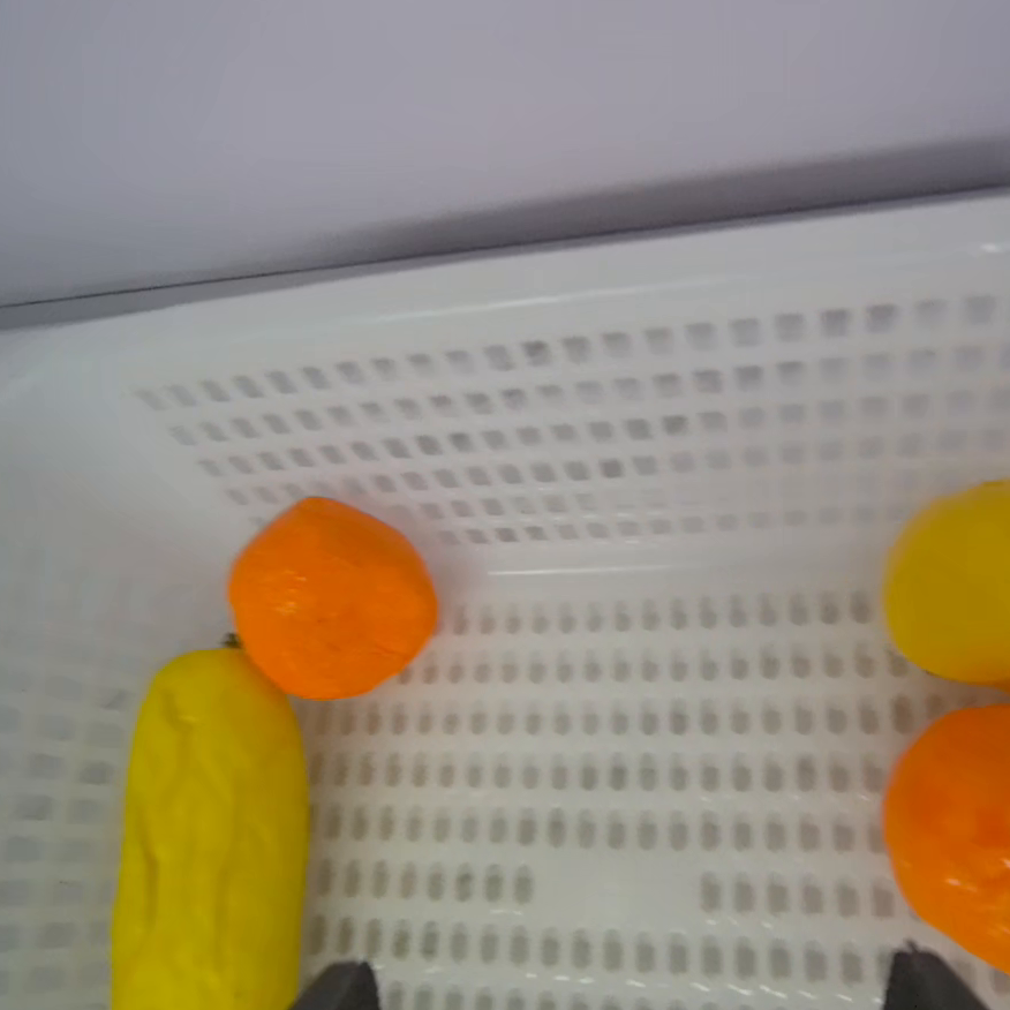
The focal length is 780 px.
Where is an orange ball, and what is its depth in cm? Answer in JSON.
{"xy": [331, 590], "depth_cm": 23.0}
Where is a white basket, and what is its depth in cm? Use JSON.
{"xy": [654, 432], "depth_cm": 22.3}
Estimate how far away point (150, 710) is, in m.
0.229
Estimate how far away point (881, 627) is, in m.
0.242
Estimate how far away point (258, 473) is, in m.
0.247
